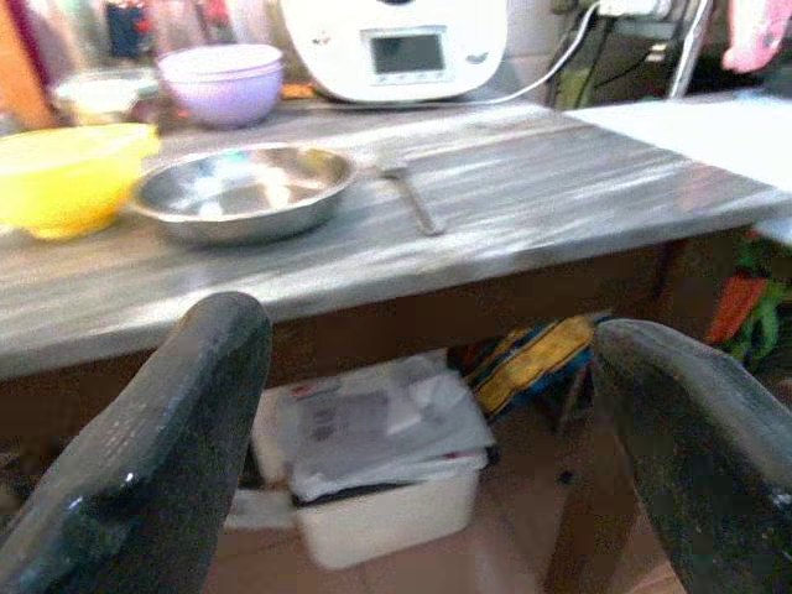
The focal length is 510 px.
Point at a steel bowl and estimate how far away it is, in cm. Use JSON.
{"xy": [262, 192], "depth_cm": 39.9}
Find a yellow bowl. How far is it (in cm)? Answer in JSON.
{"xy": [67, 178], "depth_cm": 33.0}
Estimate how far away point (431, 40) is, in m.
0.657
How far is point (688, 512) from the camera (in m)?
0.071
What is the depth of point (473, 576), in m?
0.842
